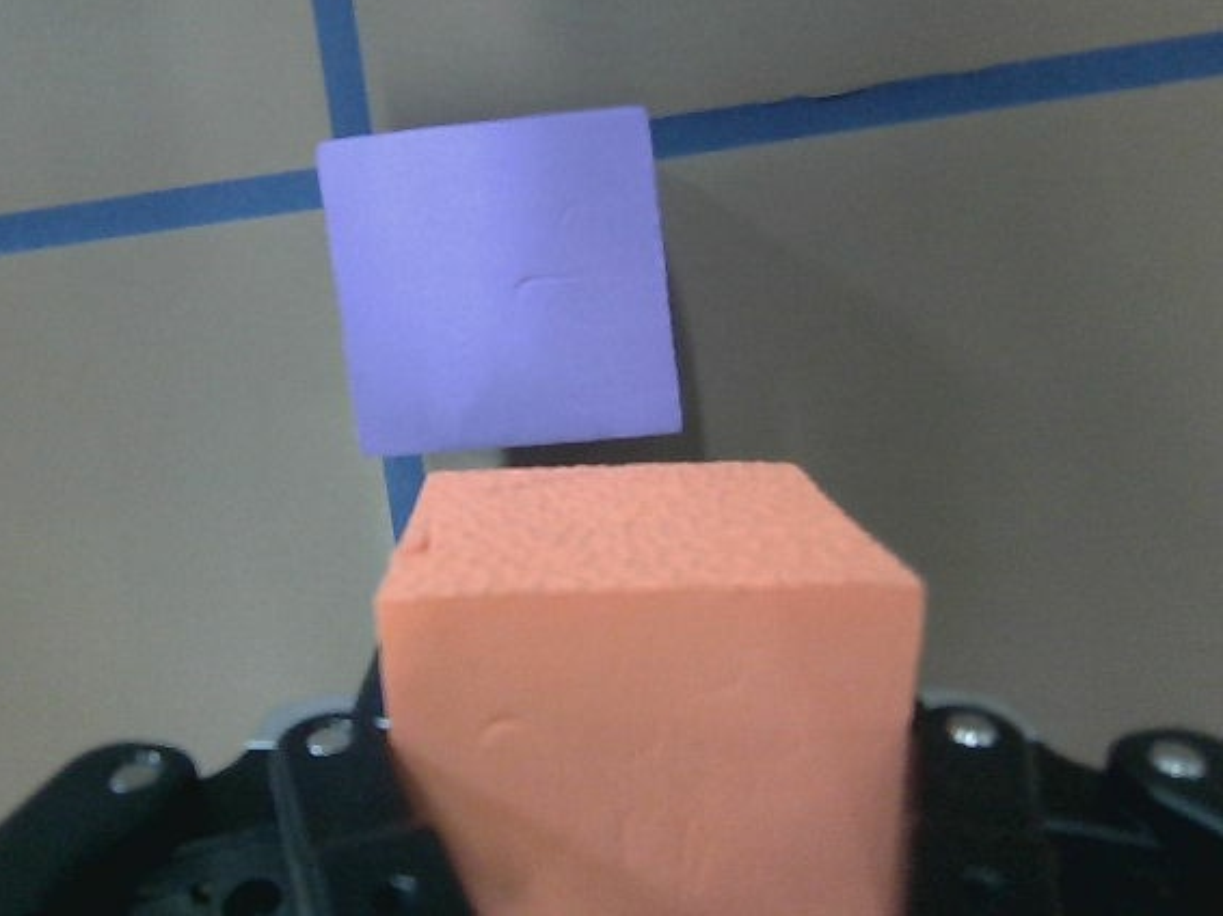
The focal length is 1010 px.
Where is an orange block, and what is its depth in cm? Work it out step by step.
Pixel: (649, 666)
Opposite edges: (385, 689), (912, 689)
Span in the image = 912 - 385 = 527 px
Actual span: about 5.5 cm
Depth = focal length * actual span / span in the image = 1010 * 5.5 / 527 = 10.5 cm
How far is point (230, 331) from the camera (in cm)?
25.2
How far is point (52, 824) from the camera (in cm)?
9.5
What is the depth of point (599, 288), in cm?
18.1
